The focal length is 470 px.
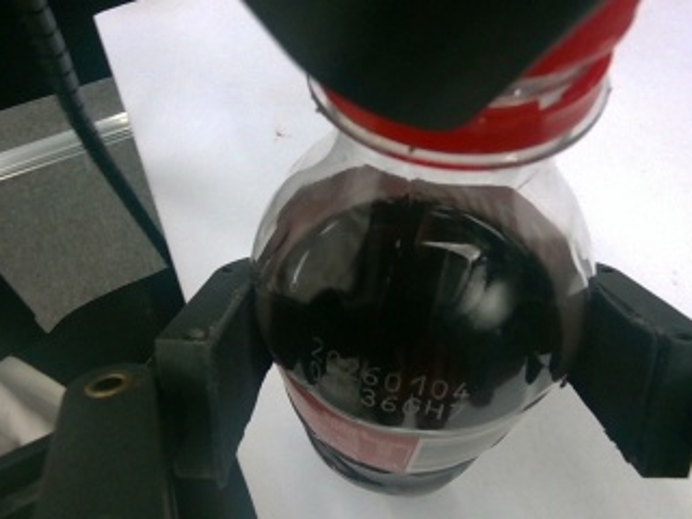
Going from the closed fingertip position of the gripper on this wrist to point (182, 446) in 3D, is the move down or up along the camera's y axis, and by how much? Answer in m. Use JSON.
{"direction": "down", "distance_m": 0.023}

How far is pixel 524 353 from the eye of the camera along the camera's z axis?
77 mm

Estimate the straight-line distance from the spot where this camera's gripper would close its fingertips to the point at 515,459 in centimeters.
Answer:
11.5

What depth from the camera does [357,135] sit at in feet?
0.20

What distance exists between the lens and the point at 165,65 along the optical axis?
0.34 meters

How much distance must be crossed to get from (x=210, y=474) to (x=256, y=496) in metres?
0.13

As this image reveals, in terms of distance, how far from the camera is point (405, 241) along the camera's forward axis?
7.1 cm

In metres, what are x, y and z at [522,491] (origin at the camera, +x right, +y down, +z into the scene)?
(0.068, 0.090, 0.177)

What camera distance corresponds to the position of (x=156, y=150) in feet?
0.96

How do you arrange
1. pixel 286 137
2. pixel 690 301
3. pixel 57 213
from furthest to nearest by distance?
pixel 57 213 → pixel 286 137 → pixel 690 301

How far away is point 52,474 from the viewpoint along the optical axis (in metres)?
0.05

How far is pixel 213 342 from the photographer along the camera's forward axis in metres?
0.07

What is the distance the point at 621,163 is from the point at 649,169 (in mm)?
15

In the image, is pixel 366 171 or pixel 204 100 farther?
pixel 204 100

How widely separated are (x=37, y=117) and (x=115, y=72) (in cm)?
101.7

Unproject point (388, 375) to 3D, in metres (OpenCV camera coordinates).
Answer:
(0.007, 0.019, 0.077)

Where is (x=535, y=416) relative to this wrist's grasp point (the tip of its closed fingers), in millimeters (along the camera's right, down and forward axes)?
(64, 59, 79)

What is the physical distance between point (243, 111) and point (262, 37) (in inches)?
3.09

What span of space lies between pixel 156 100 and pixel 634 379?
324mm

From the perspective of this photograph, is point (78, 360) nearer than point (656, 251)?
No

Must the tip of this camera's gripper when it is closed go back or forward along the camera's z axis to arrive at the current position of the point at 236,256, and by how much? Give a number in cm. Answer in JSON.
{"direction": "forward", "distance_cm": 13.5}

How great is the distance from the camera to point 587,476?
177mm

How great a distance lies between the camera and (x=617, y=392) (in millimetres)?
81

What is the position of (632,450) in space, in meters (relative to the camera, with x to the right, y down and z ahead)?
(0.049, 0.033, 0.077)

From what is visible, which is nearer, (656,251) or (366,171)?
(366,171)

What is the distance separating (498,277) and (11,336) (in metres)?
0.42

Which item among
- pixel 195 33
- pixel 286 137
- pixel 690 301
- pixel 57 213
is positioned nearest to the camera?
pixel 690 301
